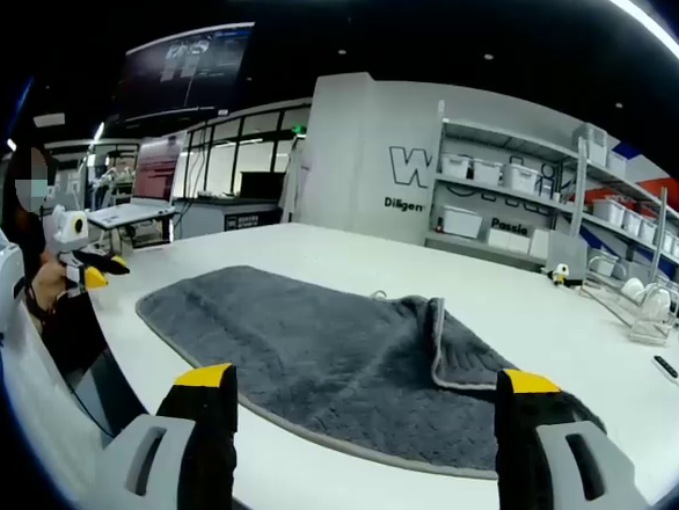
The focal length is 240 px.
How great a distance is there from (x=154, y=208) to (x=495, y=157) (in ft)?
9.922

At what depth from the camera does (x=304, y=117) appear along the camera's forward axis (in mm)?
3705

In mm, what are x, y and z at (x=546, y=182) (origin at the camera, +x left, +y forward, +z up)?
(-2383, 2016, 876)

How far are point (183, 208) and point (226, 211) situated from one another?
2.514 feet

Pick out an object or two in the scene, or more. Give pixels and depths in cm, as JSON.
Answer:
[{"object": "grey terry towel", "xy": [325, 354], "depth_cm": 30.0}]

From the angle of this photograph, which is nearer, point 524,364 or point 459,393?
point 459,393

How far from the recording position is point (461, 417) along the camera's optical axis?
191mm

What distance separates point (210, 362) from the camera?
0.815 ft

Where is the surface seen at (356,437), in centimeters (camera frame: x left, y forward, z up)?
(-1.1, 17.5, -16.3)

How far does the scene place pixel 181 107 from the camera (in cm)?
55.5

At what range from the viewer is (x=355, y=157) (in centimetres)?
284.6

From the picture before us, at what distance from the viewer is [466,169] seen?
2.047 meters

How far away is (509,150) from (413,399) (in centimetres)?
299.7

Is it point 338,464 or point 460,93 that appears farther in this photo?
point 460,93

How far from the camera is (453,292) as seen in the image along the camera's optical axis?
1.925 ft

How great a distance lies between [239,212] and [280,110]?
2554 mm

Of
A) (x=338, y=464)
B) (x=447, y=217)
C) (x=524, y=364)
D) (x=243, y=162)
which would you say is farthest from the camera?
(x=243, y=162)

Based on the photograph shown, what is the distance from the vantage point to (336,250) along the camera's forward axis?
0.893 meters
